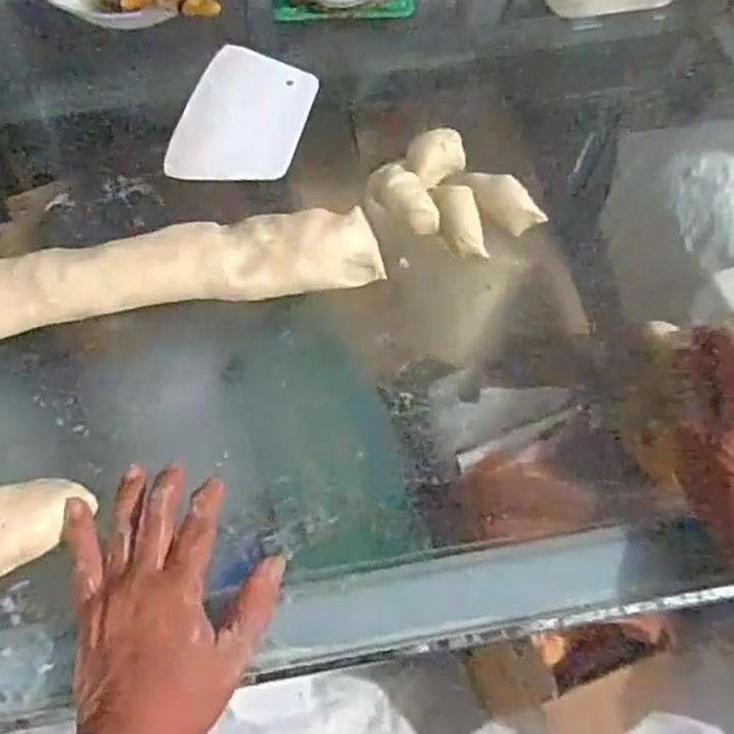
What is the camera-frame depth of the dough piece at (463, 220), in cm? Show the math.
Opposite edges: (450, 184), (467, 256)
True size parallel to the image plane ~ 5.4 cm
Size in the image = sqrt((467 - 450)**2 + (256 - 184)**2) = 74 px
Focal length ~ 730 px
Depth = focal length * true size / size in the image = 730 * 5.4 / 74 = 53.3 cm
